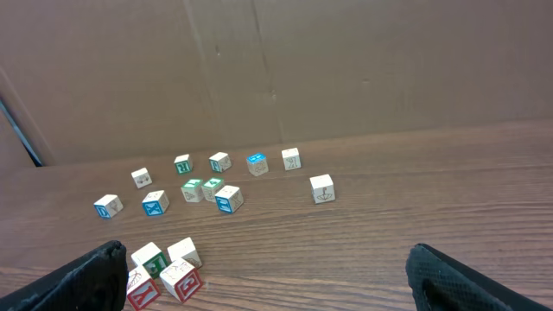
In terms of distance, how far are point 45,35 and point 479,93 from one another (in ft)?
3.227

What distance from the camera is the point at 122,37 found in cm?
63.9

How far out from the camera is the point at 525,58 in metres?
0.474

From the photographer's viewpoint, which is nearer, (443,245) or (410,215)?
(443,245)

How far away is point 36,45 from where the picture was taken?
71.3 centimetres

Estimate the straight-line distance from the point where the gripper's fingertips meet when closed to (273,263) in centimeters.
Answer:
25.8

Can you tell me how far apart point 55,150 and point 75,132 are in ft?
0.440

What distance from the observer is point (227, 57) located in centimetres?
59.7

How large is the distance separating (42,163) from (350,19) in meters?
1.045

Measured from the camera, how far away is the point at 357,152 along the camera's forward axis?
540mm

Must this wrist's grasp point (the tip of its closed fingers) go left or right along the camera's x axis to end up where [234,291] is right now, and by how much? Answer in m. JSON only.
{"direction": "left", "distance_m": 0.043}

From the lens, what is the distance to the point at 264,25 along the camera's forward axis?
54.9 cm

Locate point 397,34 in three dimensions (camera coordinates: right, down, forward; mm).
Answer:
(223, -216, 500)

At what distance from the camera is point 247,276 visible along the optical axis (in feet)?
1.066

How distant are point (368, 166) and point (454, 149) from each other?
0.494ft

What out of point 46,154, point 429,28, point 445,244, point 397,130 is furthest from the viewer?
point 46,154

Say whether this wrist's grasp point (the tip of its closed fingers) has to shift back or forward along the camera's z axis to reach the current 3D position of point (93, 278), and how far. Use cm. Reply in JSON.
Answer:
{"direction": "back", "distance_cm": 1.8}

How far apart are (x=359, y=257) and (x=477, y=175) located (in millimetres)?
232

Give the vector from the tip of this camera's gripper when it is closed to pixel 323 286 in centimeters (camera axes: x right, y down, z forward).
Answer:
(5.2, 10.3, 19.8)

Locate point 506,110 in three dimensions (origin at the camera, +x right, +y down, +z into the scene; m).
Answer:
(0.433, -0.082, 0.517)

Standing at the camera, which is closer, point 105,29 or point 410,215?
point 410,215

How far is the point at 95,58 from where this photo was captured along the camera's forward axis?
0.684 metres

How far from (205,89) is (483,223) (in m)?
0.564

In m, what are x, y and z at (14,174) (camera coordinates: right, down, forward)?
(-0.826, 0.063, 0.884)

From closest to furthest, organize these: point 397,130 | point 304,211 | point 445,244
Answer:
point 445,244 < point 304,211 < point 397,130

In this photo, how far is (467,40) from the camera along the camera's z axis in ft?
1.574

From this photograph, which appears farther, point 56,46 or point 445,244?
point 56,46
